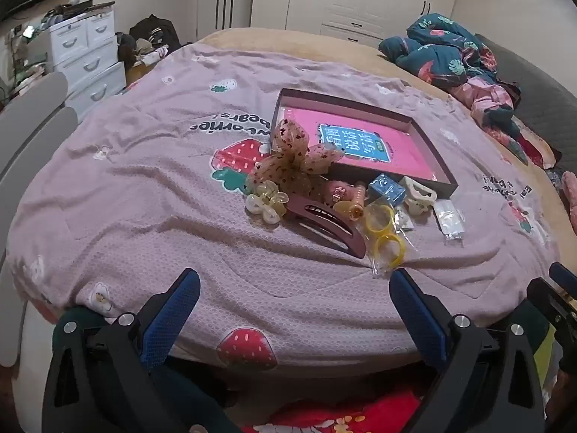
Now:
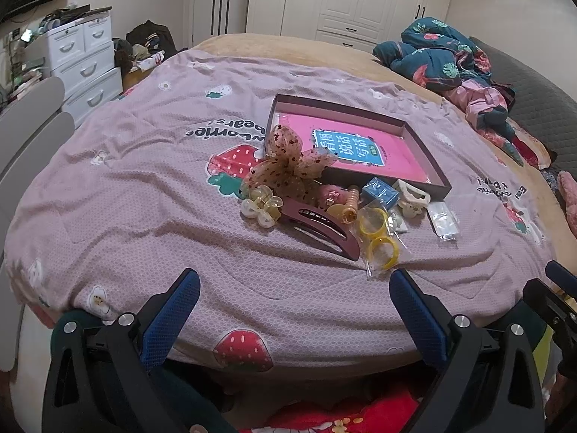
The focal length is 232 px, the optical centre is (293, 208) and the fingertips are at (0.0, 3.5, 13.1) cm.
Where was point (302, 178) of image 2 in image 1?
[308, 174]
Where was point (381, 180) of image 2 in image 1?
[387, 177]
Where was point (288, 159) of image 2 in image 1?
[294, 155]
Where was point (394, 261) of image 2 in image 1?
[400, 259]
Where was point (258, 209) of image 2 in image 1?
[264, 205]
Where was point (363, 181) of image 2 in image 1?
[370, 178]
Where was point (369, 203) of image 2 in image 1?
[375, 199]
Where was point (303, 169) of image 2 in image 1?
[310, 165]
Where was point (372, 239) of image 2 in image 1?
[379, 237]
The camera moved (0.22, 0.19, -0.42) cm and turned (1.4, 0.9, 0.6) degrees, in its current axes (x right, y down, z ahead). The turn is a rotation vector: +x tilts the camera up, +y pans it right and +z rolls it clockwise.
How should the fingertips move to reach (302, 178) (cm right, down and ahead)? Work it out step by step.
Match in image 1: (308, 174)
Lens distortion: small
With the camera's turn undone = (308, 174) rotated by (-1.4, -0.9, -0.6) degrees = (304, 180)
Parallax in x = 304 − 302 = 2 px, too small to triangulate
Estimated depth ≈ 27.0 cm
Right of the camera = (x − centre x) × depth ÷ focal length = (302 − 293) × 27.0 ÷ 232 = 1.0 cm
Down from the camera = (y − centre y) × depth ÷ focal length = (178 − 208) × 27.0 ÷ 232 = -3.5 cm
Offset = (right, down, depth) − fingertips = (1.0, -3.5, 27.0) − (0.0, 3.5, 13.1) = (1.0, -7.0, 13.9) cm
Would closing now pinch that exact spot? no
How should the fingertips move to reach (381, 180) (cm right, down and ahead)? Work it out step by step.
Match in image 1: (387, 177)
Lens distortion: small
With the camera's turn undone = (387, 177) rotated by (-1.4, -0.9, -0.6) degrees = (382, 182)
Parallax in y = 182 − 180 = 2 px, too small to triangulate
Estimated depth ≈ 28.5 cm
Right of the camera ≈ 11.5 cm
Down from the camera ≈ -3.6 cm
Offset = (right, down, depth) − fingertips = (11.5, -3.6, 28.5) − (0.0, 3.5, 13.1) = (11.5, -7.1, 15.4) cm
Would closing now pinch that exact spot? no
